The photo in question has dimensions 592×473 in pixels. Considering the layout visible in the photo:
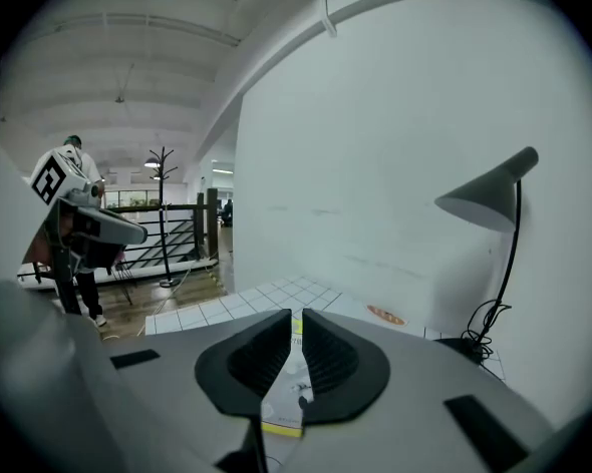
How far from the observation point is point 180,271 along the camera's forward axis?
6.491 feet

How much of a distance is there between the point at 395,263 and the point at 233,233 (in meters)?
1.330

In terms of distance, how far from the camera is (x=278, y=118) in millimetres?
773

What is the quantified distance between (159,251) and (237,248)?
6.350 ft

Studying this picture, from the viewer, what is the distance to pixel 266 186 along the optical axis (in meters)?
0.904

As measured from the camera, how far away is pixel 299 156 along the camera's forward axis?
681 mm

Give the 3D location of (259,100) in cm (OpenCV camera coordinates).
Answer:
(-28.7, -106.0, 91.9)

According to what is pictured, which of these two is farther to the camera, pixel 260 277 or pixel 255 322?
pixel 260 277

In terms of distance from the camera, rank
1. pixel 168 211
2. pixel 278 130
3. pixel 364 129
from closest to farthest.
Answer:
pixel 364 129
pixel 278 130
pixel 168 211

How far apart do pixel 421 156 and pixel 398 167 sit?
78mm

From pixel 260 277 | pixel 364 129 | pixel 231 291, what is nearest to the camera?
pixel 364 129

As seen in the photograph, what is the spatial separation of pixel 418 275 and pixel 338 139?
0.559 m

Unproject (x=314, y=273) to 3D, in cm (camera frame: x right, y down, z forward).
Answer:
(8.3, 16.5, 66.2)

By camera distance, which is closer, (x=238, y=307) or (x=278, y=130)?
(x=238, y=307)

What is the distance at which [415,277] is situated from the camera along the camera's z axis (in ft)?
1.234

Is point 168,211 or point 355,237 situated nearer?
point 355,237

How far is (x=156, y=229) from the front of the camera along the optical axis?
1.839 metres

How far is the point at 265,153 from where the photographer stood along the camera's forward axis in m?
0.892

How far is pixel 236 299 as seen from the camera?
46.6 centimetres

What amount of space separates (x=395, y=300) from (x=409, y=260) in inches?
5.57

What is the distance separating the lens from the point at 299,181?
2.283 ft

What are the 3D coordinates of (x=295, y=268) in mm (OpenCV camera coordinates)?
(-2, 160, 753)

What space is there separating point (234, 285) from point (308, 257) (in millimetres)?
1217
